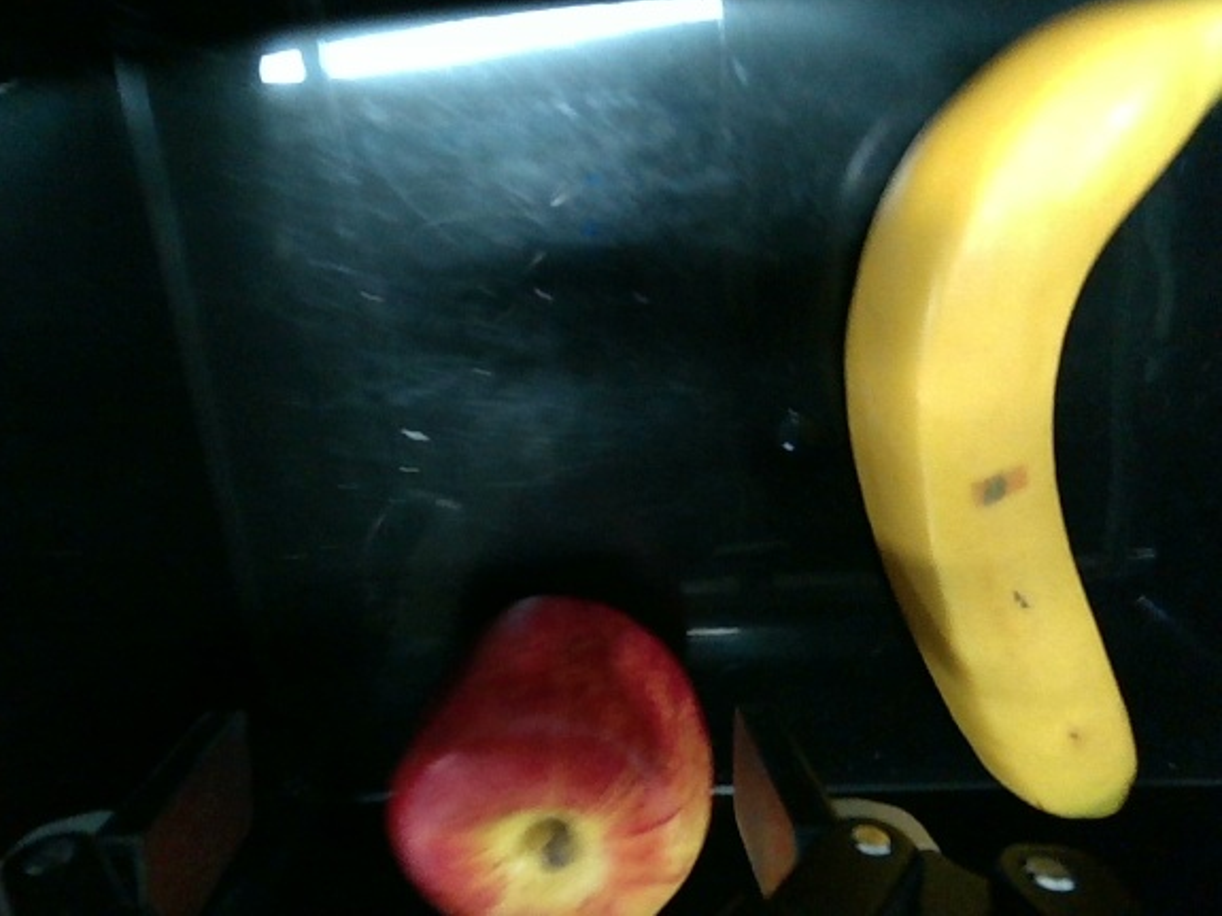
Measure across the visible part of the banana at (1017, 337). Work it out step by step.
Actual span ≈ 15.5 cm
Opposite edges: (967, 741), (1058, 18)
Apparent span = sqrt((1058 - 967)^2 + (741 - 18)^2) = 729 px
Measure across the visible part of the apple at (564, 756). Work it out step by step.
Actual span ≈ 6.7 cm
Opposite edges: (406, 756), (710, 756)
Apparent span = 710 - 406 = 304 px
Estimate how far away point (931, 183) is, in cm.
15.6
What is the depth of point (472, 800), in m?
0.17
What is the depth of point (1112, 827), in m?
0.21
